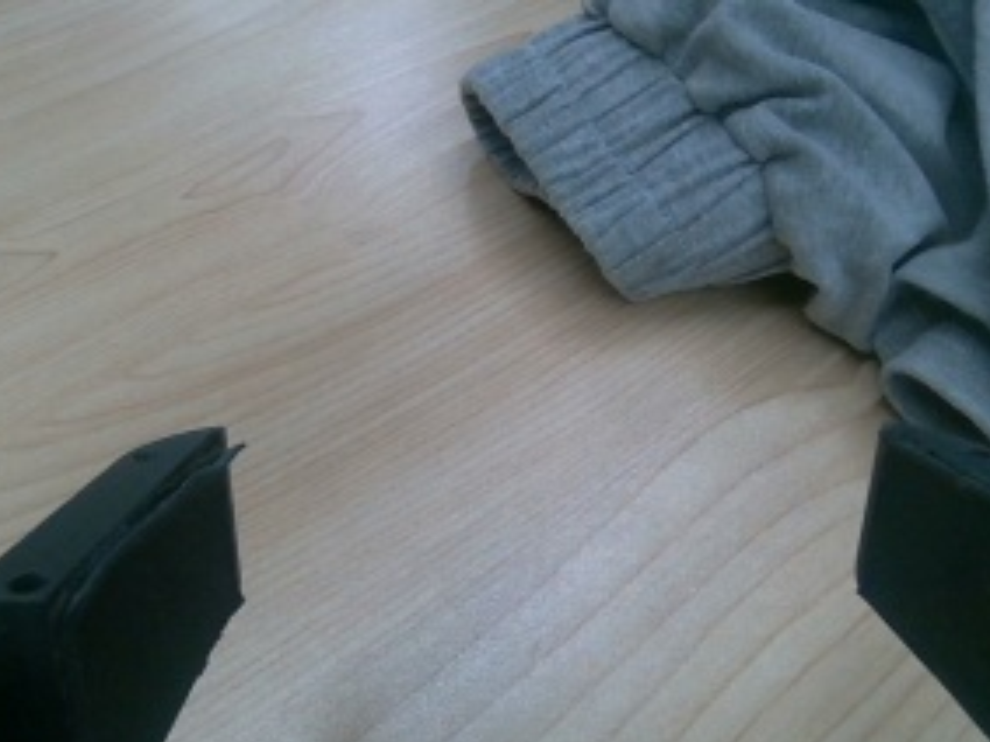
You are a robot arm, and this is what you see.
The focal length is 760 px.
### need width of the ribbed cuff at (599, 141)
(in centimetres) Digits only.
4.4

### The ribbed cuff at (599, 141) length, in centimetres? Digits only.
8.2

